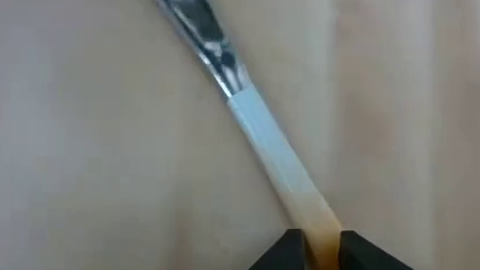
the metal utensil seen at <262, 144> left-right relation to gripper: Left
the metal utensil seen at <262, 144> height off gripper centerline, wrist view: 1.2 inches up
